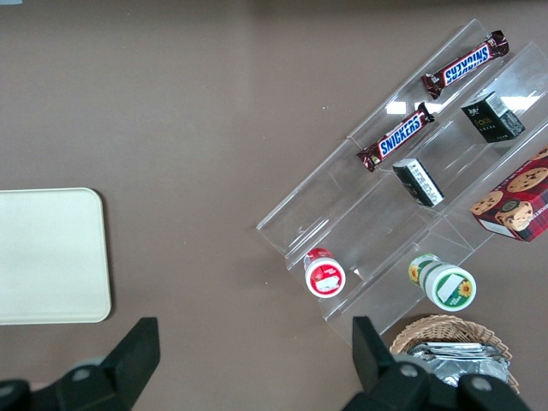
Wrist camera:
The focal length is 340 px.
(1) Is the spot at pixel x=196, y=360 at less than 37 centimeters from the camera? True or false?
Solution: false
